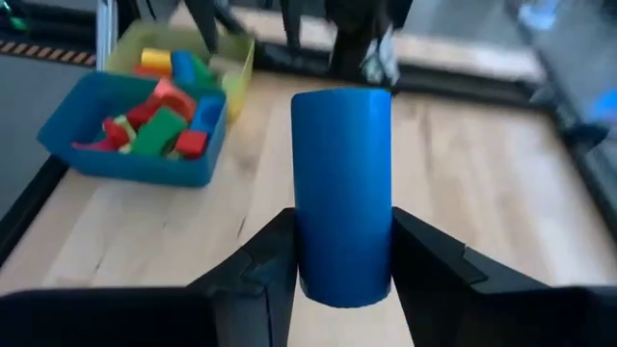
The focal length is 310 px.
Input: The green block @ (166,125) and the long blue block @ (339,116): which of them is farther from the lens?
Output: green block
Input: Length of the long blue block @ (339,116)? Answer in cm. A rough figure will do.
Output: 6
Input: What's the physical length of the green block @ (166,125)? Answer in cm. A rough figure will do.
Output: 6
Input: the long blue block @ (339,116) how wide
Answer in cm. A rough figure will do.
Output: 3
Input: What's the actual width across the green block @ (166,125)? Answer in cm. A rough figure will do.
Output: 3
